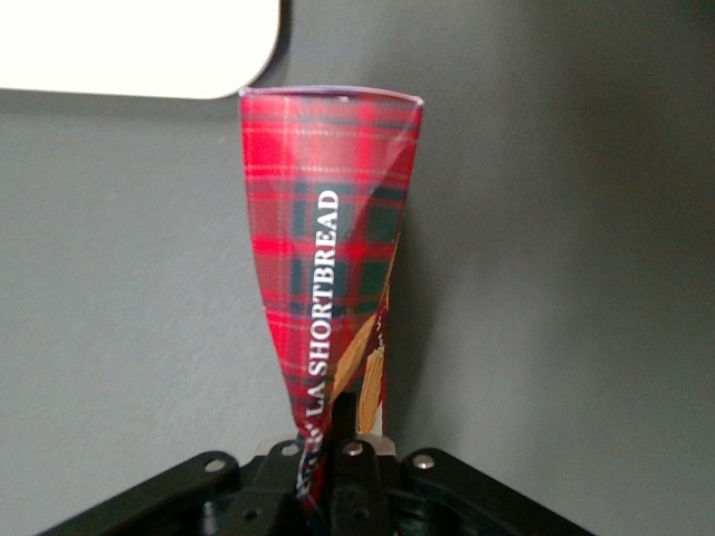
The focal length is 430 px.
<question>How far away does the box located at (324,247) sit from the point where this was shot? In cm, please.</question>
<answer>10.0</answer>
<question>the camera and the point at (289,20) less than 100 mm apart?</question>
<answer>No.</answer>
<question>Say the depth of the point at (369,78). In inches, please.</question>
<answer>8.0</answer>
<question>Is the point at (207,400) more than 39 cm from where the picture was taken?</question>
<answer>No.</answer>
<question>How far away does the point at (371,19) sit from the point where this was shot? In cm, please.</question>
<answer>19.8</answer>
